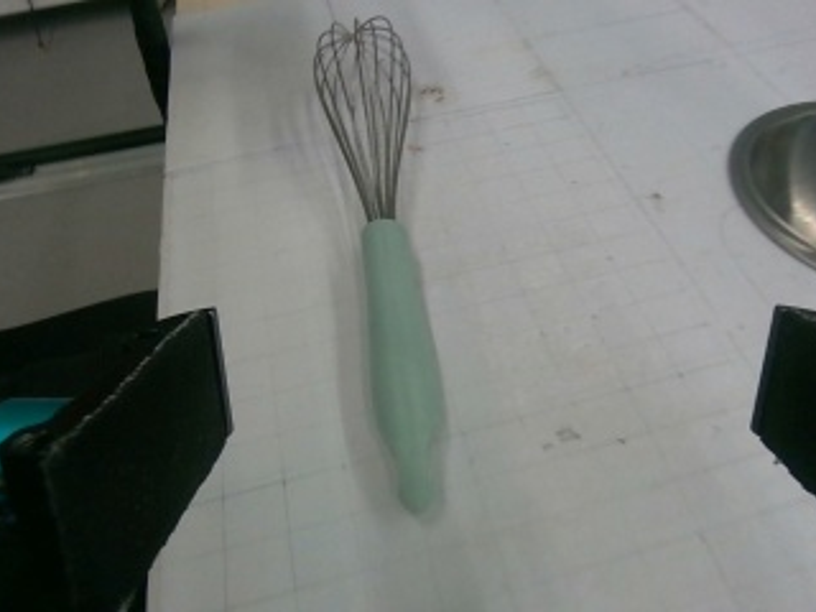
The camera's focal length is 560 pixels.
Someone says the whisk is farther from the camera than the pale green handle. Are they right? Yes.
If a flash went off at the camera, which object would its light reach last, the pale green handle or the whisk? The whisk.
